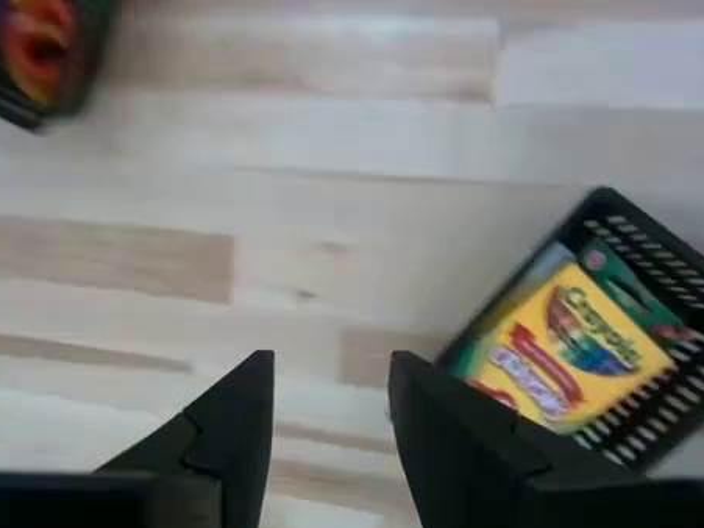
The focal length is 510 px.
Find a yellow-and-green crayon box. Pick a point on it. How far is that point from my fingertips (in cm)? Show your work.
Where the fingertips would meet: at (334, 370), depth ≈ 10.9 cm
Yellow-and-green crayon box: at (567, 356), depth ≈ 26.3 cm
Forward = object depth − fingertip depth = 26.3 − 10.9 = 15.4 cm
Right of the fingertips ≈ 13.7 cm
Down from the fingertips ≈ 2.0 cm
Straight-line distance = √(forward² + right² + down²) = √(15.4² + 13.7² + 2.0²) = 20.7 cm
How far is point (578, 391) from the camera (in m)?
0.266
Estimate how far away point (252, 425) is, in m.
0.076
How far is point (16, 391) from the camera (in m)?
0.385
